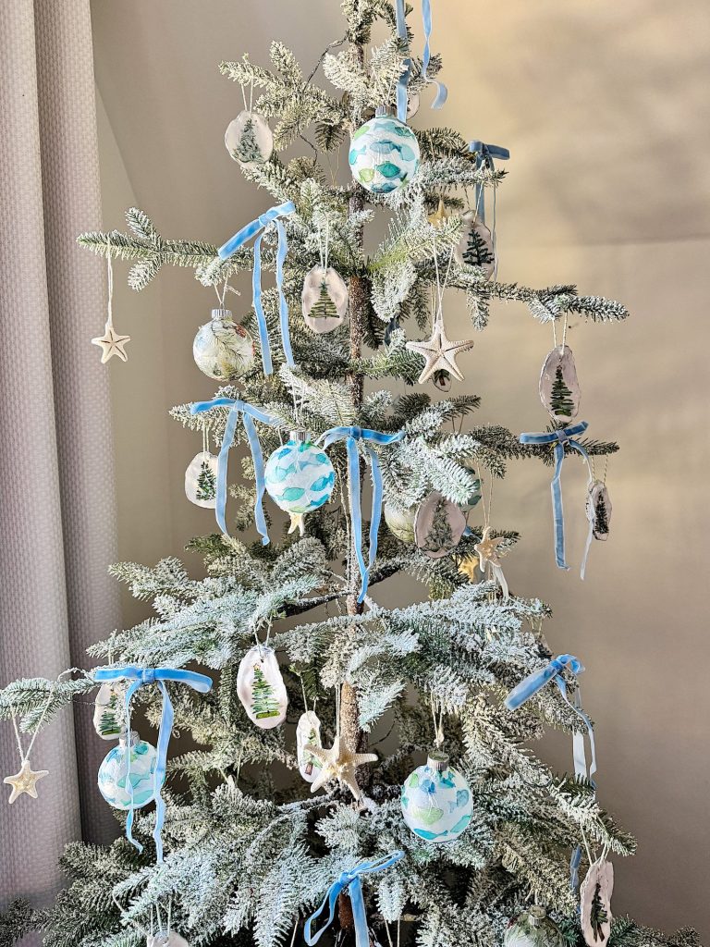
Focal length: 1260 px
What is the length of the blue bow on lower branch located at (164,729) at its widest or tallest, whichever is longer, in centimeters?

20

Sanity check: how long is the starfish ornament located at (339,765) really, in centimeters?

7

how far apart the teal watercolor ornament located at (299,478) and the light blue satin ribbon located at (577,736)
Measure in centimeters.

39

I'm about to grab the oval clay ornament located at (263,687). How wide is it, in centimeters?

5

